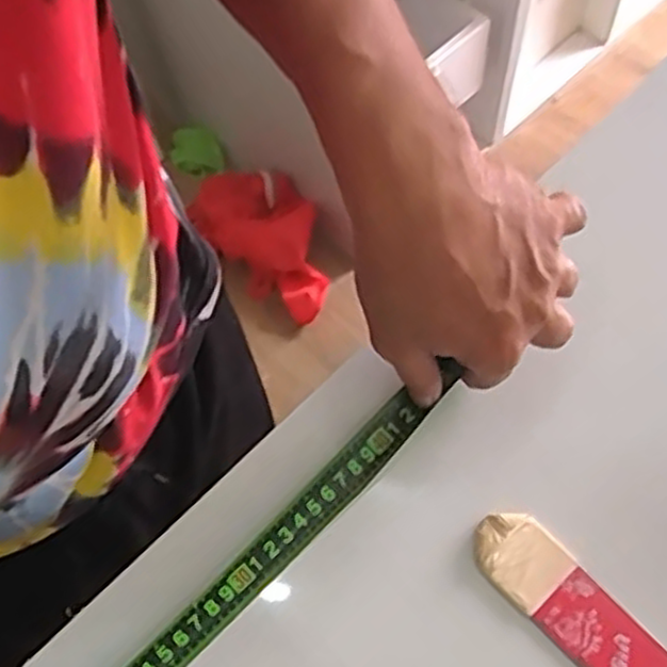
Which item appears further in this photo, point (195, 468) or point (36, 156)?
point (195, 468)

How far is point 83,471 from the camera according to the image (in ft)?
1.458

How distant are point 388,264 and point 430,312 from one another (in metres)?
0.028

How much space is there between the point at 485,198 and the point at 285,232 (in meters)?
1.121

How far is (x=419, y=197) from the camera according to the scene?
0.312 metres

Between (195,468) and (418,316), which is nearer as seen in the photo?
(418,316)

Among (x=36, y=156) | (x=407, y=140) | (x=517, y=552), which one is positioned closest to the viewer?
(x=36, y=156)

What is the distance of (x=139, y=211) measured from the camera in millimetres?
366

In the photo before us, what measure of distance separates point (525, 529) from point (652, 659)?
0.084 m

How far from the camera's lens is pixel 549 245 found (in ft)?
1.142

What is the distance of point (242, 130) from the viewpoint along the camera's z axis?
1473mm

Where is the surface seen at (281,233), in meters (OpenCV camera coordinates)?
(-0.089, -0.174, 1.429)

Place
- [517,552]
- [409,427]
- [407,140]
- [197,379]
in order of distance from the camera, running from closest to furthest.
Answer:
[407,140] < [517,552] < [409,427] < [197,379]

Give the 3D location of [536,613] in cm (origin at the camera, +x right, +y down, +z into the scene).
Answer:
(9.9, 13.6, 36.8)

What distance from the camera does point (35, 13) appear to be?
0.241 metres

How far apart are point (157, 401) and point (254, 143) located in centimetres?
106.6

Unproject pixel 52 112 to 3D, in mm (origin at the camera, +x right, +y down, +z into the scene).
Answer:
(-89, -70, 264)

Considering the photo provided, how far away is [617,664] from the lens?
352 mm

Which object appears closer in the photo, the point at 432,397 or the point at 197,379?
the point at 432,397

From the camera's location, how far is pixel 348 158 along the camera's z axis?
1.049ft

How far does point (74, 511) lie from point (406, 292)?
25.6cm

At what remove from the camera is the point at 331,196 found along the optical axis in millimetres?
1442

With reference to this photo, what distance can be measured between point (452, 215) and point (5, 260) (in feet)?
0.544
